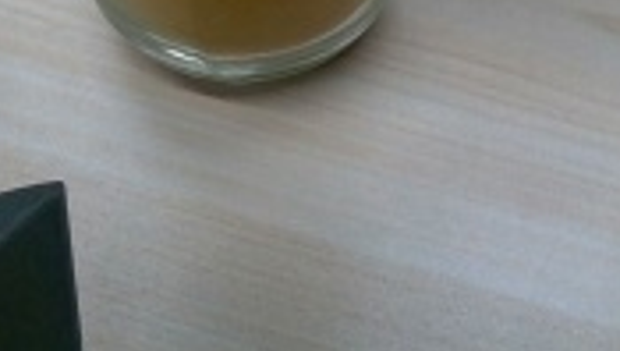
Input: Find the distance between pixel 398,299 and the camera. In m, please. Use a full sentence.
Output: Seen from the camera, pixel 398,299 lies at a depth of 0.142 m.
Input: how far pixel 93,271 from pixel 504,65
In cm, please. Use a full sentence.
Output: The segment joining pixel 93,271 and pixel 504,65 has a length of 10.0 cm.
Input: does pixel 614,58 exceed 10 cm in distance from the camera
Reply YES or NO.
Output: YES
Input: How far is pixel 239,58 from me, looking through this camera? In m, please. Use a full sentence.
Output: Along the camera's viewing axis, pixel 239,58 is 0.166 m out.
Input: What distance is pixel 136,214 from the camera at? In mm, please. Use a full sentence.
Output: Along the camera's viewing axis, pixel 136,214 is 155 mm out.
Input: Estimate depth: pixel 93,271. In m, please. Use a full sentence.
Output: Pixel 93,271 sits 0.148 m from the camera.
